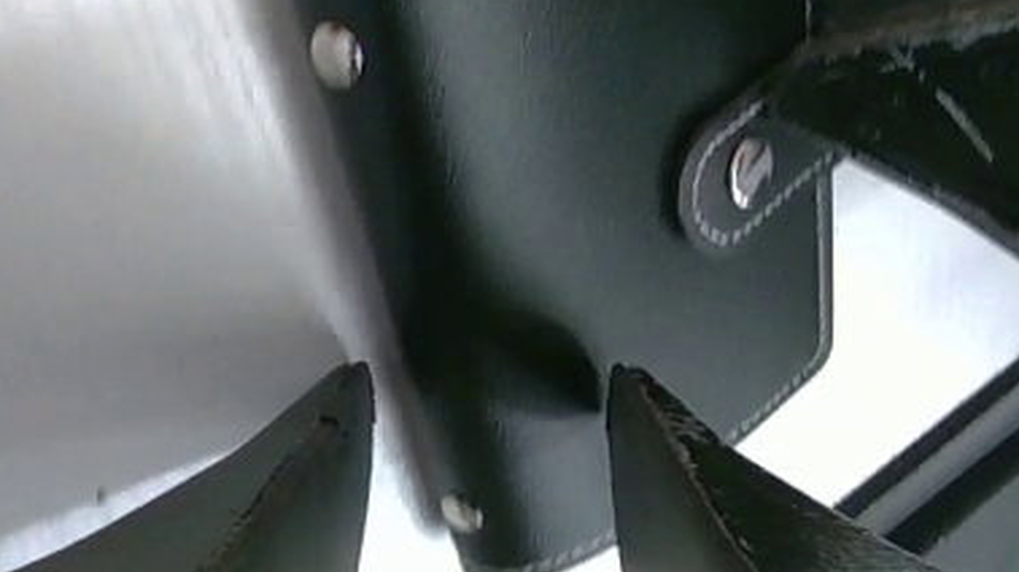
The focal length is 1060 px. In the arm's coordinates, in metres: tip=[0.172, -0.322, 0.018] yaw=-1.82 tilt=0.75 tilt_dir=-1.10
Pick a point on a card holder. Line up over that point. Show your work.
Card holder: pixel (545, 4)
Going straight down, the gripper lands at: (481, 386)
Error right in the image ≈ 0.005 m
Error up in the image ≈ 0.053 m
Image right, in the arm's axes = (cos(yaw), sin(yaw)) = (cos(-1.82), sin(-1.82)) = (-0.247, -0.969)
Image up, in the arm's axes = (-sin(yaw), cos(yaw)) = (0.969, -0.247)
Move = error right × image right + error up × image up = 0.005 × (-0.247, -0.969) + 0.053 × (0.969, -0.247) = (0.050, -0.018) m
Goal = tip + move = (0.172, -0.322) + (0.050, -0.018) = (0.222, -0.340) m
Length of the move = √(0.050² + (-0.018)²) = 0.053 m
Lined up to begin with (within 0.02 m)? 0.053 ≥ 0.02, so no
